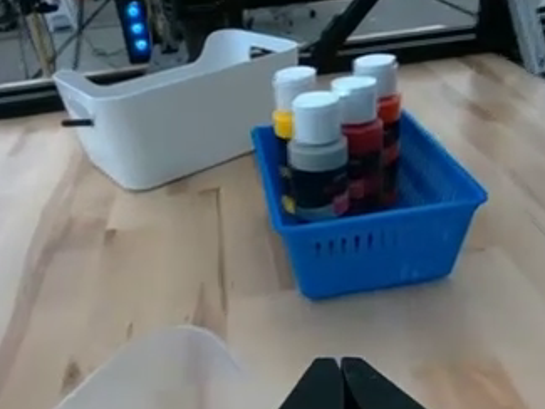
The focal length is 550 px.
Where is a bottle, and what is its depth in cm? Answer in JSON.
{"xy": [316, 144], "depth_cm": 29.7}
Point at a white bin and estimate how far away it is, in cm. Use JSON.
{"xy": [175, 118], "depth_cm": 43.6}
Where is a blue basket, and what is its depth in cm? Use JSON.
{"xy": [383, 248], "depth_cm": 29.1}
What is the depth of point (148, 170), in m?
0.446
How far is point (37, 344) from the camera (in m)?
0.309
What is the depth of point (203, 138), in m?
0.461
